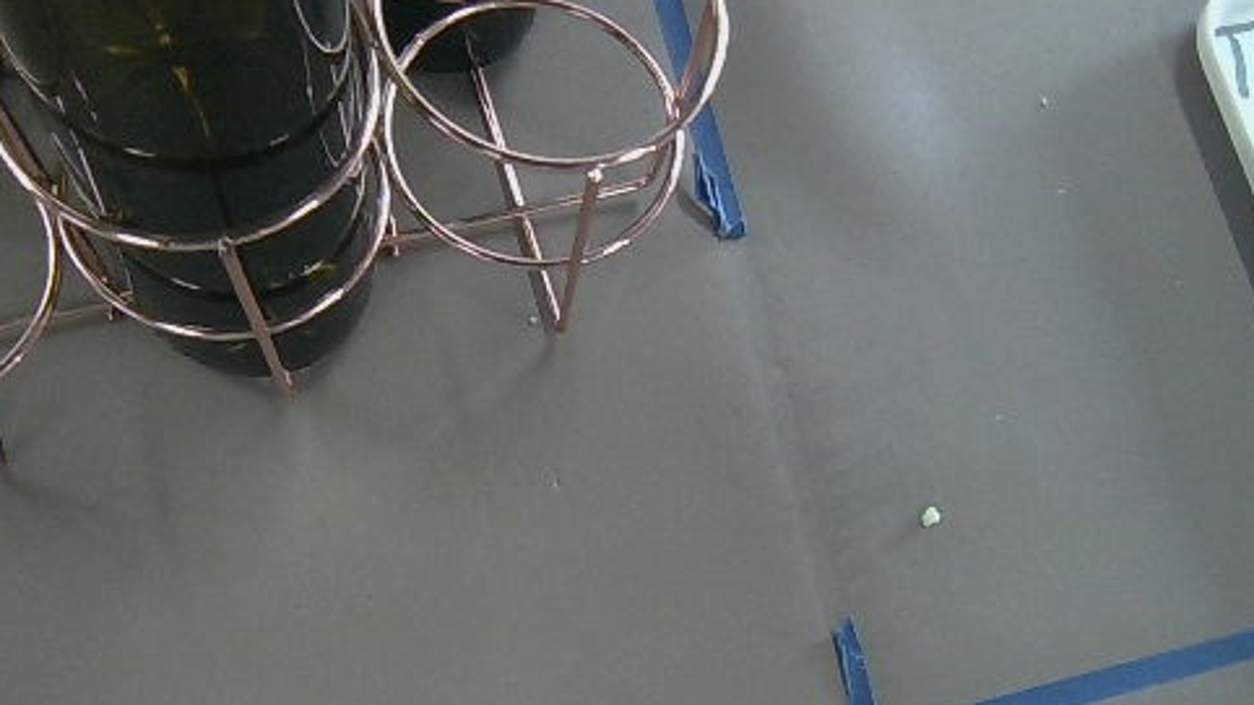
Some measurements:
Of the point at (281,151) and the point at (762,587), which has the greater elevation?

The point at (281,151)

